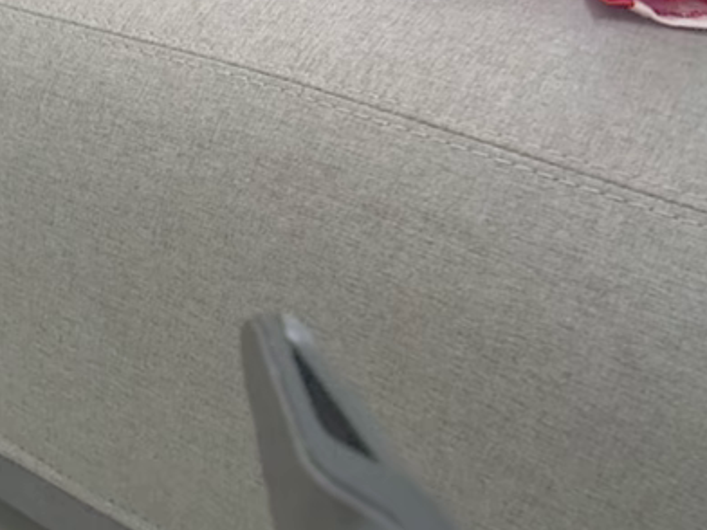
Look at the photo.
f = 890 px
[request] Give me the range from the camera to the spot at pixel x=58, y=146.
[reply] Measured from the camera, the spot at pixel x=58, y=146 is 33.7 centimetres away.
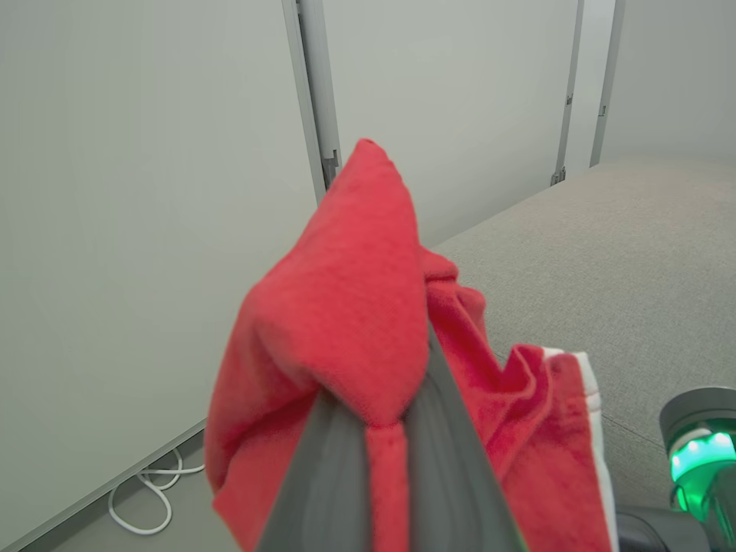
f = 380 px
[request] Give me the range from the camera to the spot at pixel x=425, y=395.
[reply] Measured from the camera, the spot at pixel x=425, y=395 is 6.6 centimetres away.
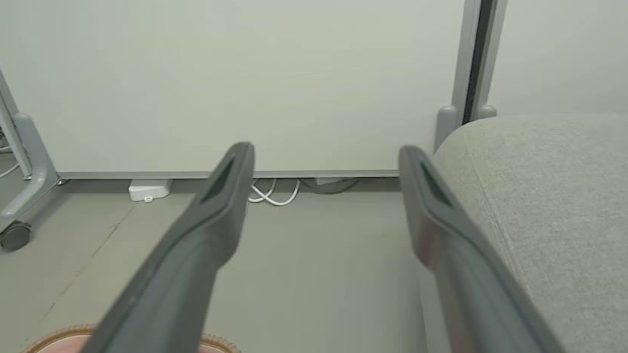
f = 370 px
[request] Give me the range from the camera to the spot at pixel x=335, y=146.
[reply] Measured from the camera, the spot at pixel x=335, y=146 is 82.1 centimetres away.
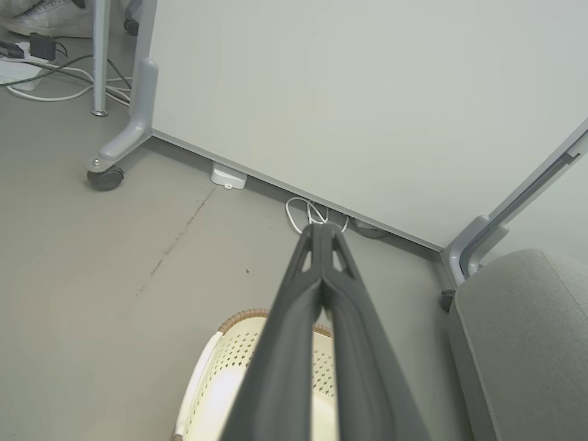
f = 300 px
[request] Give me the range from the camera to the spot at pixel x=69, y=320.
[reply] Measured from the camera, the spot at pixel x=69, y=320 is 49.4 centimetres away.
